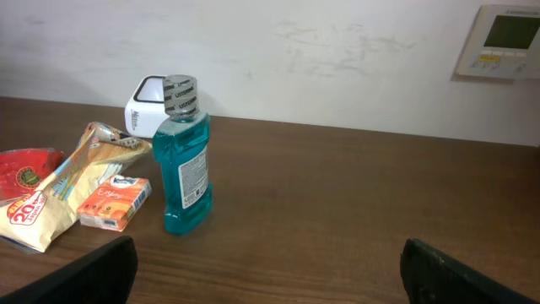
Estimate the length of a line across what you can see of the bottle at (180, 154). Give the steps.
True size ≈ 5.6 cm
Endpoints: (155, 155), (207, 153)
Size in pixels = sqrt((207 - 155)^2 + (155 - 153)^2) = 52 px
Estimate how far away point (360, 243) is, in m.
0.326
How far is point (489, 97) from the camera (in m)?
0.563
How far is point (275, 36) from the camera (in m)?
0.546
